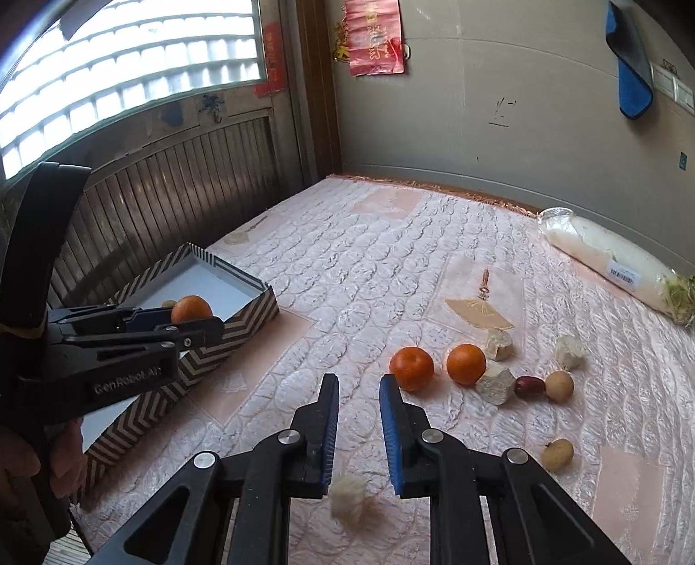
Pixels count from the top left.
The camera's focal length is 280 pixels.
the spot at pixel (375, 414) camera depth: 190 millimeters
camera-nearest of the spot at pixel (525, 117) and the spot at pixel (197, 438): the spot at pixel (197, 438)
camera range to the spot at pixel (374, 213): 468 millimeters
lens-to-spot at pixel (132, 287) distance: 322 millimeters
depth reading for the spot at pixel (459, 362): 193 millimeters
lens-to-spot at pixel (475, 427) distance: 169 millimeters
